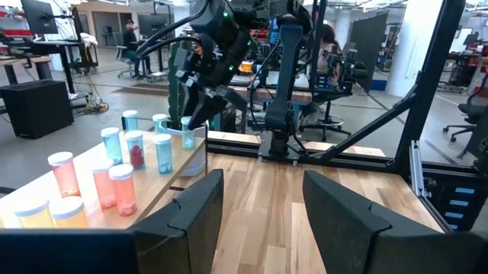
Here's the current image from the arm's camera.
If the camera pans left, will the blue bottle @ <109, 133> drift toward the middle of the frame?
yes

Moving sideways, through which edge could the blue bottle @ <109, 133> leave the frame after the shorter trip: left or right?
left

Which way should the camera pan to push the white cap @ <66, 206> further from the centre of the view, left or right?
right

